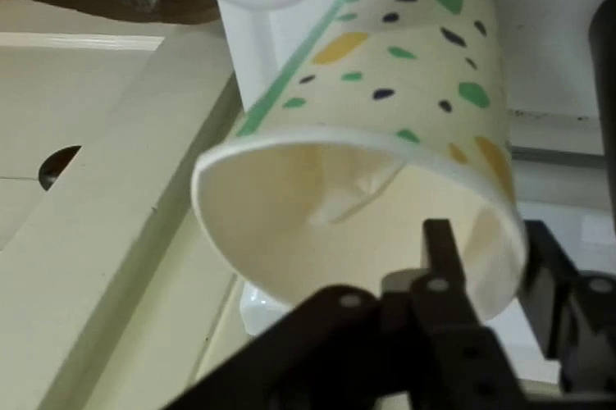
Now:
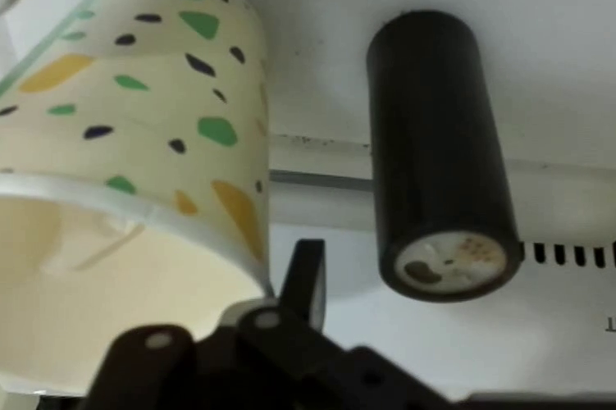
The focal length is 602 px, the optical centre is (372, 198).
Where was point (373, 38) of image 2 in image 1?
[599, 7]
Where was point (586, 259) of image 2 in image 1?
out of view
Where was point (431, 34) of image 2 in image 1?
out of view
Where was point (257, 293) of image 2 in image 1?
[506, 236]
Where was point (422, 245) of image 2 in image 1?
out of view
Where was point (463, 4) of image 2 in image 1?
out of view
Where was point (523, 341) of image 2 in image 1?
out of view
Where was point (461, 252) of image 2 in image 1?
out of view
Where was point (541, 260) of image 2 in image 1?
out of view
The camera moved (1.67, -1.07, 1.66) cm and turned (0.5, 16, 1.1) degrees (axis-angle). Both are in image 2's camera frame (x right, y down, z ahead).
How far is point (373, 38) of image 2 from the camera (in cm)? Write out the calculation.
Same point in image 1: (599, 7)
Lens distortion: small
Corrected for the turn = (599, 7) rotated by (-0.5, -16, -1.1) degrees = (417, 22)
Parallax in x = 417 − 373 = 44 px
Pixels from centre = 417 − 372 = 45 px
Depth = (focal length × move right − pixels from centre × move ahead) ÷ parallax = (602 × 1.67 − 45 × 1.66) ÷ 44 = (1005.34 − 74.7) ÷ 44 = 930.64 ÷ 44 = 21.2 cm
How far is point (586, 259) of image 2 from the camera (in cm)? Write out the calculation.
Same point in image 1: out of view, so can't triangulate
Depth by eye ≈ 30.8 cm
